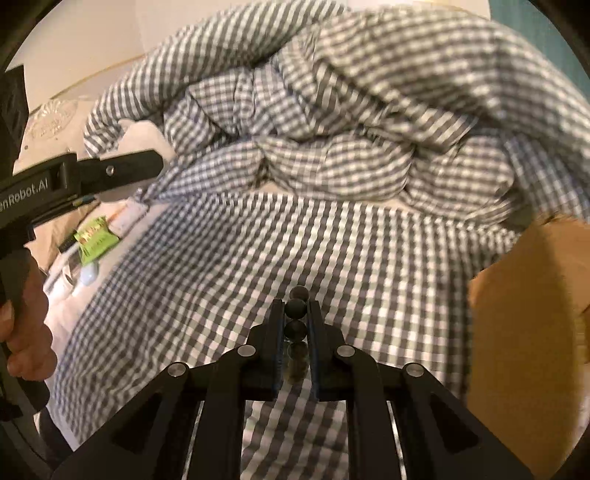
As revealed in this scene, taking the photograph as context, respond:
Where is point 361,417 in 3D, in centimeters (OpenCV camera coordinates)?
(1.7, 4.4, 4.5)

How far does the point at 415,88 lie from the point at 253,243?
0.317m

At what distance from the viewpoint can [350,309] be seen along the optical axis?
0.242 m

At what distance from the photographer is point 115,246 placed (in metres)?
0.388

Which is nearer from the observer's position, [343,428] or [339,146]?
[343,428]

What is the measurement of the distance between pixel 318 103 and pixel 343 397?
0.330m

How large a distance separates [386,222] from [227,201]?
28.1 centimetres

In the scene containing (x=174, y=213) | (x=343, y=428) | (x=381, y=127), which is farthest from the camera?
(x=174, y=213)

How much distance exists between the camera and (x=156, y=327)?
250 millimetres

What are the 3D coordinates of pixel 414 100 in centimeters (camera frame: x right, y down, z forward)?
(15.8, -19.5, 22.6)

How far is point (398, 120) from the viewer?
0.251 metres

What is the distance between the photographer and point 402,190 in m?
0.352

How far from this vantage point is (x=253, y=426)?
16.2 centimetres

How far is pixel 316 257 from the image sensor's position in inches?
11.73

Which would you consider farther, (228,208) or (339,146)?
(228,208)

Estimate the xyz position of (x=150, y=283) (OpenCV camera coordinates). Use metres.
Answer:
(-0.225, 0.055, 0.300)

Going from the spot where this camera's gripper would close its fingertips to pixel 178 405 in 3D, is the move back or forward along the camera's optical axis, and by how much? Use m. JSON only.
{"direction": "back", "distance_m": 0.081}

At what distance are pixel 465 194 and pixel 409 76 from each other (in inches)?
7.24

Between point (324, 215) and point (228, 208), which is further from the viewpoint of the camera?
point (228, 208)

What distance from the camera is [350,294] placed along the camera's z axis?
0.838 ft

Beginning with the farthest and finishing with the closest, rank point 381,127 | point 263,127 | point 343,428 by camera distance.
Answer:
point 263,127, point 381,127, point 343,428

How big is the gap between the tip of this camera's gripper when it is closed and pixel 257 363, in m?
0.057

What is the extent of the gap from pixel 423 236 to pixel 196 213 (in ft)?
1.294

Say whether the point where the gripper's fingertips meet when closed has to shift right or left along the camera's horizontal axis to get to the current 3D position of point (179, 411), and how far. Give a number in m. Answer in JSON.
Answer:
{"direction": "left", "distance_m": 0.035}

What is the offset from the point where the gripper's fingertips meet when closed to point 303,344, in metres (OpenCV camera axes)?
(0.004, 0.018, -0.009)

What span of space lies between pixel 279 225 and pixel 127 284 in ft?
0.899

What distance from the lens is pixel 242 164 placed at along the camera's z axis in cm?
38.2
